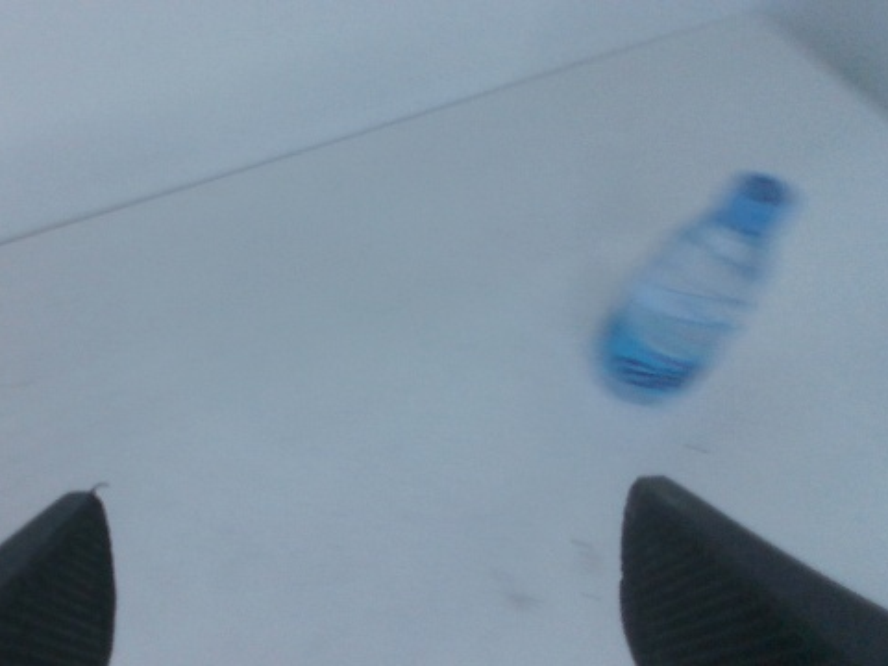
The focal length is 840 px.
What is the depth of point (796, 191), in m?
0.663
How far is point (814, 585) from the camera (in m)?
0.086
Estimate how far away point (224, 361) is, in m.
0.535
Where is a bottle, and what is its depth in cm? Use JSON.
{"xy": [689, 298], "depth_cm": 45.0}
